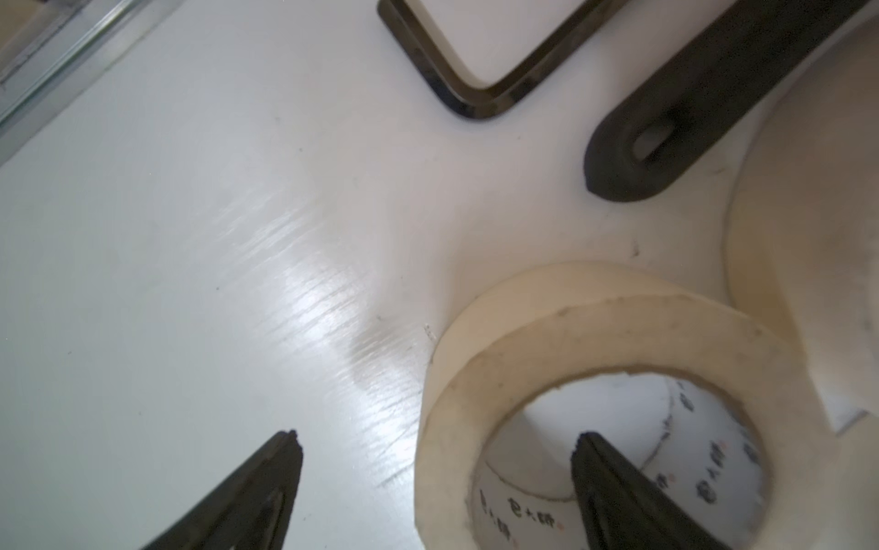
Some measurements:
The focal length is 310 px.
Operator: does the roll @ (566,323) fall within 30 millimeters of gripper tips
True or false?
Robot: false
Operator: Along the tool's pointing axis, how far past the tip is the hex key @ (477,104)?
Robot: Approx. 1.6 inches.
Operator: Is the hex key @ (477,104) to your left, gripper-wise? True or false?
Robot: false
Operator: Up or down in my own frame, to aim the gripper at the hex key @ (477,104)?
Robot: Up.
